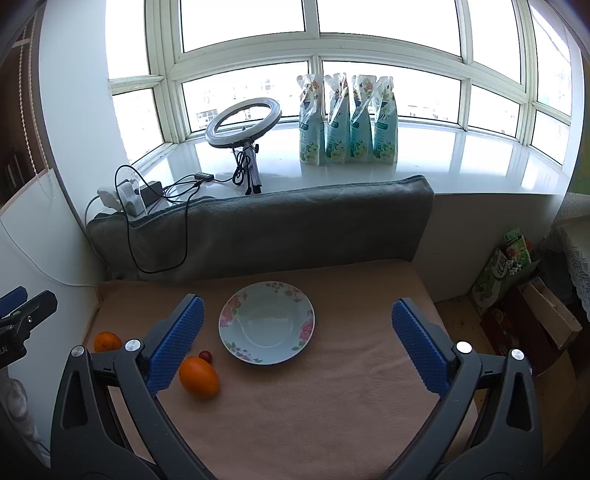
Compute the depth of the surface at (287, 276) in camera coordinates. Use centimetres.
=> 49.9 cm.
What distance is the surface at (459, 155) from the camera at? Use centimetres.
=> 60.2 cm.
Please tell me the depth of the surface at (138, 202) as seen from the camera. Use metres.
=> 0.423 m.
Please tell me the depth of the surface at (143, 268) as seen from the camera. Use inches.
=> 18.8 in.
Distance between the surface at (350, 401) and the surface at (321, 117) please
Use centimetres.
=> 55.9 cm.
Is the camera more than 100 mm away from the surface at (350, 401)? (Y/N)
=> Y.
